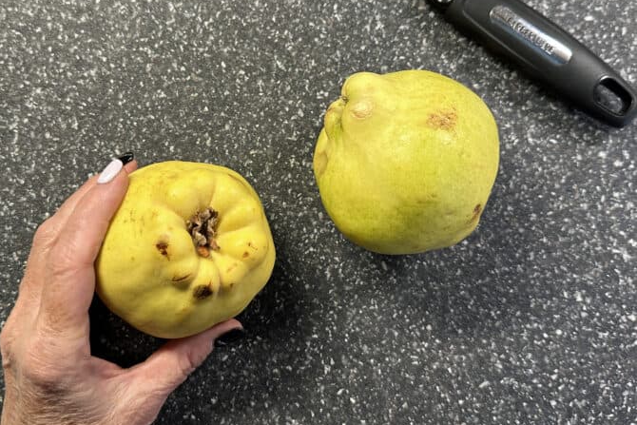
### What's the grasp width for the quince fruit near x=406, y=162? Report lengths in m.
0.081 m

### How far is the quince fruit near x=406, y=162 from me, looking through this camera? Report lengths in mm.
The camera is 325 mm from the quince fruit near x=406, y=162.

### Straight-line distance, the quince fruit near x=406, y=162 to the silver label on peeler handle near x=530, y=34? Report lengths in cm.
~11.6 cm

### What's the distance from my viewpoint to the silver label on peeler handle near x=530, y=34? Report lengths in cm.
Roughly 38.8 cm.

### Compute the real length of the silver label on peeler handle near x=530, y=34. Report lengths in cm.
Around 4.7 cm, longest side.

